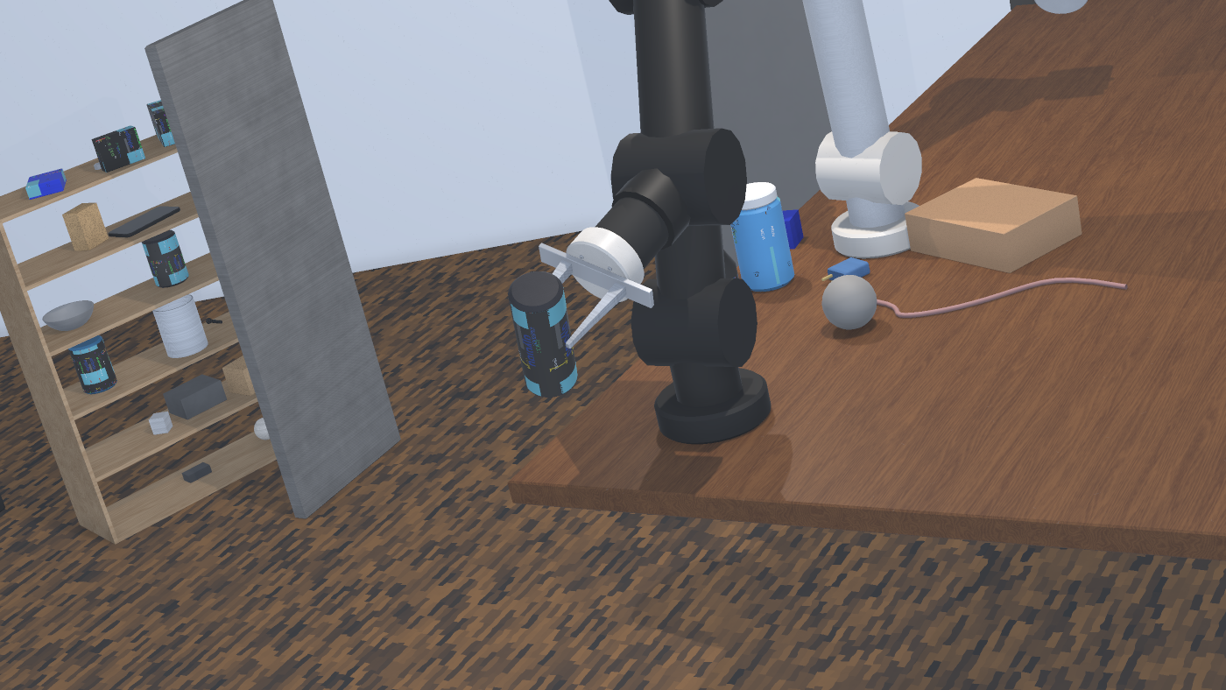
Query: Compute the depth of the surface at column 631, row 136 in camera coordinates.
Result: 6.5 feet
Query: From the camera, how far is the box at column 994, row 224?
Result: 7.8 feet
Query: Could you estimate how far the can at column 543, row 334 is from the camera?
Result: 5.9 feet
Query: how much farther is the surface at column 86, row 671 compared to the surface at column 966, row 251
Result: 3.8 feet
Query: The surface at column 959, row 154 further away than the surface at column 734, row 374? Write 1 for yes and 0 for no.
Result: 1
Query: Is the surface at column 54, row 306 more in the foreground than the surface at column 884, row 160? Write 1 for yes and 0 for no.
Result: 0
